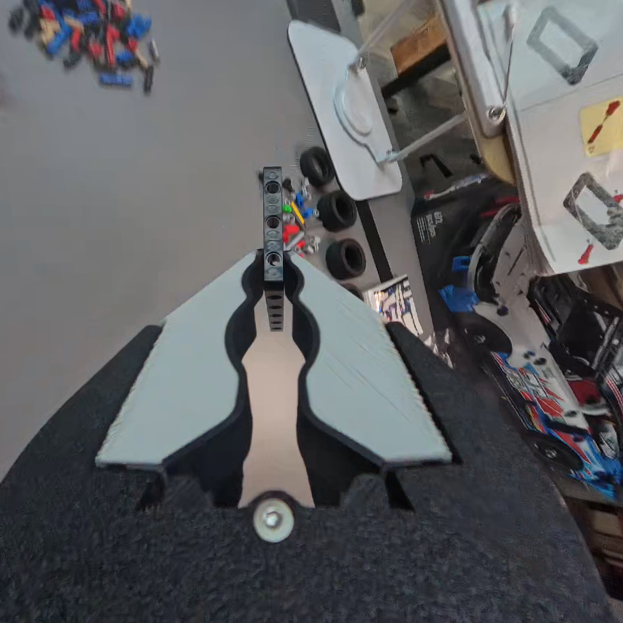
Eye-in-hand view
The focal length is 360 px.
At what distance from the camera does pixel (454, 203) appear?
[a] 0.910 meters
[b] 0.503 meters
b
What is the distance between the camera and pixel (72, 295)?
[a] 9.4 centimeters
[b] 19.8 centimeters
b
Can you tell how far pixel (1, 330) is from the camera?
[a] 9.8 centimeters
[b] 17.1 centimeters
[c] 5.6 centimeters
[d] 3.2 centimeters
b
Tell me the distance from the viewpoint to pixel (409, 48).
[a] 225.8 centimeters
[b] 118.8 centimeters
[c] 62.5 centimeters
a
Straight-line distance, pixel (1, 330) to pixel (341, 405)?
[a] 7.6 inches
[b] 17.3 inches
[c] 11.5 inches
a
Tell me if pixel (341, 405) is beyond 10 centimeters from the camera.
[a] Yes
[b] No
b
